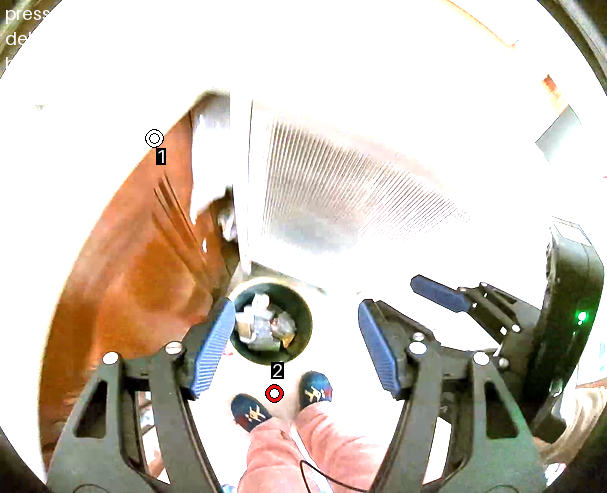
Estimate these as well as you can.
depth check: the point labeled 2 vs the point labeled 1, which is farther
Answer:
the point labeled 2
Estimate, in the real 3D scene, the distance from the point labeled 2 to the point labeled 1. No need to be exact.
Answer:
790 mm
